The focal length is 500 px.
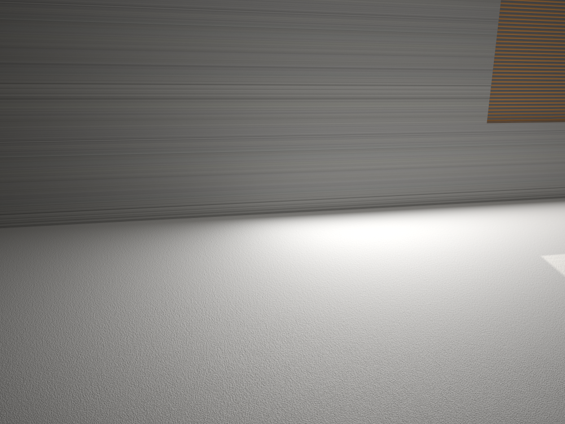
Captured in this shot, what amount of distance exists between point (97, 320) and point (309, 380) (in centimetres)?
101

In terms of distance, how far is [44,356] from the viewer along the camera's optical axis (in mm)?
2023

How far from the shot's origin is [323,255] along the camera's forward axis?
3.05 meters

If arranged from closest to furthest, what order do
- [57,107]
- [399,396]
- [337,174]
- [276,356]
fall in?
[399,396] < [276,356] < [57,107] < [337,174]

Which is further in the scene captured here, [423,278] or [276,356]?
[423,278]

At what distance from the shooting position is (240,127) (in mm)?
3530

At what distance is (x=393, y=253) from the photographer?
3094 millimetres

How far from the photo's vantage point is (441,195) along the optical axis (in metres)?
4.08

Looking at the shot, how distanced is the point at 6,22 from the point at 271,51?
168 cm

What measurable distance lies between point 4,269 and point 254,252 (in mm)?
1389

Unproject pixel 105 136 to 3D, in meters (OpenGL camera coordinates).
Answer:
(-1.20, 0.51, -3.34)

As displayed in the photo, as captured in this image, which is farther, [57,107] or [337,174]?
[337,174]

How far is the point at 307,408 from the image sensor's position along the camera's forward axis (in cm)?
177

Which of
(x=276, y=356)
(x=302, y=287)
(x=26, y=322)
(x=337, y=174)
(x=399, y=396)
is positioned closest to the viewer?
(x=399, y=396)

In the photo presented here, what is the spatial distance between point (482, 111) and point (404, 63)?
2.59 feet

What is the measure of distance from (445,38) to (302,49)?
3.68 feet

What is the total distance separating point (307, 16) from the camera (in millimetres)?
3396

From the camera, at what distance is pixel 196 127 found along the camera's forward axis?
3.46m

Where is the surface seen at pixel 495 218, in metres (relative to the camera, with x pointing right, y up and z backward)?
(1.61, -0.05, -3.78)

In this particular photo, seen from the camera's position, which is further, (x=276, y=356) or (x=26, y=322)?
(x=26, y=322)

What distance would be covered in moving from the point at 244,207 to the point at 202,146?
0.55m

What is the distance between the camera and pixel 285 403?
179 cm

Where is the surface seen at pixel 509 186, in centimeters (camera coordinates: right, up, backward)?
(191, 22, -420)
